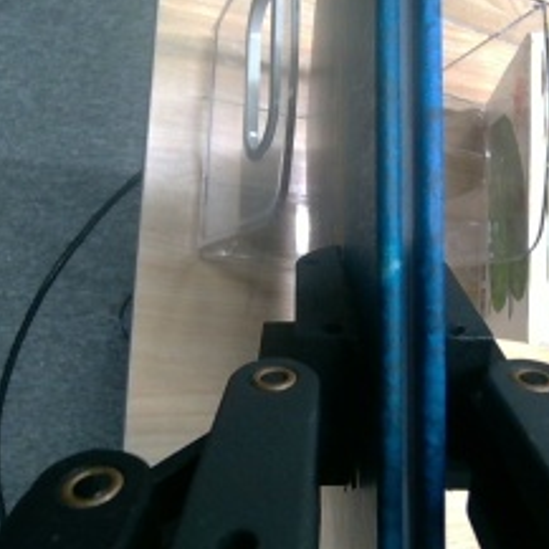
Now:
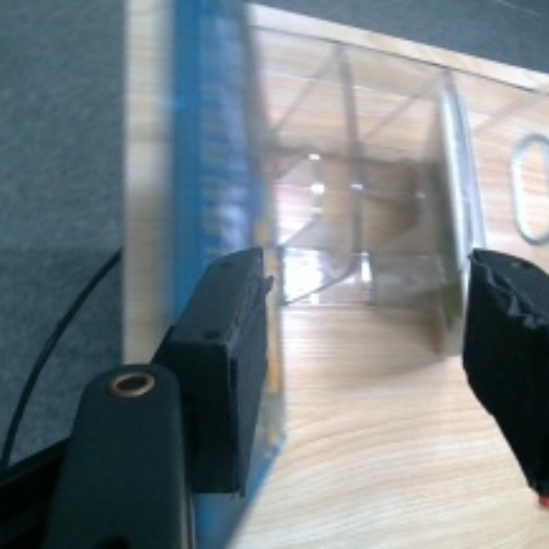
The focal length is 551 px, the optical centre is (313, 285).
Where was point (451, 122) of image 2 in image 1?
[538, 71]
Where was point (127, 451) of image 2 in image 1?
on the gripper
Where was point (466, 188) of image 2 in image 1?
[548, 152]
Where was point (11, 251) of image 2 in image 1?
[23, 164]
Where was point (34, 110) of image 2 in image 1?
[56, 11]
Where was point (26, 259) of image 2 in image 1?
[39, 174]
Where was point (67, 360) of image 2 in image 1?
[74, 284]
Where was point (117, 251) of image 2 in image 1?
[134, 177]
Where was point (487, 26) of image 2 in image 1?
out of view
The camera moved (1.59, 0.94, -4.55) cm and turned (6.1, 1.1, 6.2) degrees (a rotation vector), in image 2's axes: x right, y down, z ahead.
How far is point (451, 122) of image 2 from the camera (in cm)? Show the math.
In image 1: (538, 71)
Lens distortion: small
With the camera's turn undone = (538, 71) rotated by (-6.1, -1.1, -6.2) degrees = (498, 116)
Disparity in x = 498 - 451 = 47 px
Pixels from centre = 498 - 313 = 185 px
Depth = (focal length * move right - pixels from centre * move ahead) / disparity = (551 * 1.59 - 185 * (-4.55)) / 47 = (876.09 - (-841.75)) / 47 = 1717.84 / 47 = 36.5 cm
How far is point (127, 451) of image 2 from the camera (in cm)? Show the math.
In image 1: it moves with the camera, so can't triangulate
Depth ~ 6.0 cm
